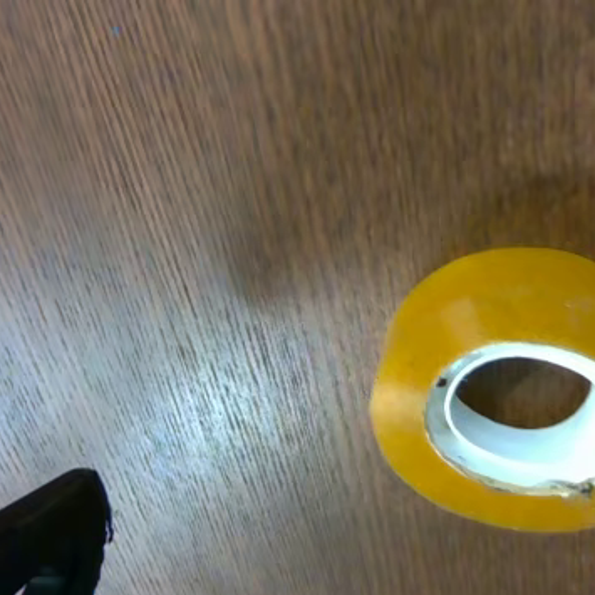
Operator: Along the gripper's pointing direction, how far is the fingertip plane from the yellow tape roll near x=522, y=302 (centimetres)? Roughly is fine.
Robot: 1 cm.
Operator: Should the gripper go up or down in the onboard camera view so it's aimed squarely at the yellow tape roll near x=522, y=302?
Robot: Up.
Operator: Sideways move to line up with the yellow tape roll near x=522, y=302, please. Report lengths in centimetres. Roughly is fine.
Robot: 3 cm to the right.
